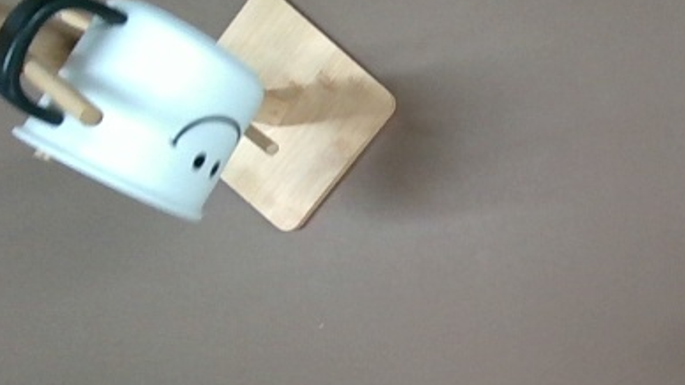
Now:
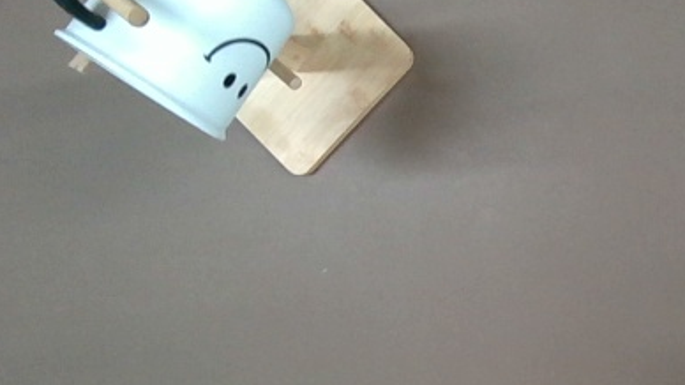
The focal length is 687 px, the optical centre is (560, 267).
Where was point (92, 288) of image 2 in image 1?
[87, 360]
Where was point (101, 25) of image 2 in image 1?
[58, 121]
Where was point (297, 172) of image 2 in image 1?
[285, 227]
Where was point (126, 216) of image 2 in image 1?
[116, 284]
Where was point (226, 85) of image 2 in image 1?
[197, 166]
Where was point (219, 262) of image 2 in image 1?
[214, 324]
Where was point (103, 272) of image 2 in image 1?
[97, 343]
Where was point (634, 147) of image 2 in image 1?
[629, 177]
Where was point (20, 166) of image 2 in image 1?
[5, 242]
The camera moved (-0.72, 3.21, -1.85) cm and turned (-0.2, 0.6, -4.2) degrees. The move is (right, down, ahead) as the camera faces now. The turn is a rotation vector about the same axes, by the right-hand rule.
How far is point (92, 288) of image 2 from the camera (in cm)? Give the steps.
Same point in image 1: (87, 360)
Lens distortion: small
Corrected for the turn = (87, 360) rotated by (0.2, -0.6, 4.2) degrees = (71, 323)
Parallax in y = 323 - 288 = 35 px
Pixels from centre = 323 - 267 = 56 px
Depth = (focal length * move down - pixels from centre * move ahead) / parallax = (687 * 3.21 - 56 * (-1.85)) / 35 = (2205.27 - (-103.6)) / 35 = 2308.87 / 35 = 66.0 cm
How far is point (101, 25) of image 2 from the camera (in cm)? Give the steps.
Same point in image 1: (58, 121)
Lens distortion: small
Corrected for the turn = (58, 121) rotated by (0.2, -0.6, 4.2) degrees = (59, 80)
Parallax in y = 80 - 25 = 55 px
Pixels from centre = 80 - 267 = -187 px
Depth = (focal length * move down - pixels from centre * move ahead) / parallax = (687 * 3.21 - (-187) * (-1.85)) / 55 = (2205.27 - 345.95) / 55 = 1859.32 / 55 = 33.8 cm
